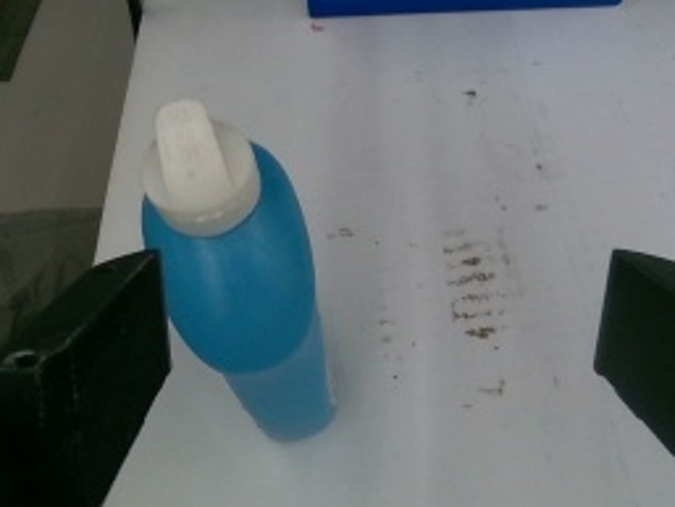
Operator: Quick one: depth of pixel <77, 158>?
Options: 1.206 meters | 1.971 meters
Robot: 1.206 meters
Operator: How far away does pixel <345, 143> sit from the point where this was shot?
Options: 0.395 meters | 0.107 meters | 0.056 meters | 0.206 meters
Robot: 0.395 meters
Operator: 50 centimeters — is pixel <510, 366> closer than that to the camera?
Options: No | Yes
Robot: Yes
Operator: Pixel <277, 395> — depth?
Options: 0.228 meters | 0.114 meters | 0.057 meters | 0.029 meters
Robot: 0.228 meters
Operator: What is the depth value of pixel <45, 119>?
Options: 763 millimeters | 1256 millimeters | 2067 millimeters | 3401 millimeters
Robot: 1256 millimeters
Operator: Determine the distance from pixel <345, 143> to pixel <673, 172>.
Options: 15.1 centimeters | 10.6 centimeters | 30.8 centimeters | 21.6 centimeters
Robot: 21.6 centimeters
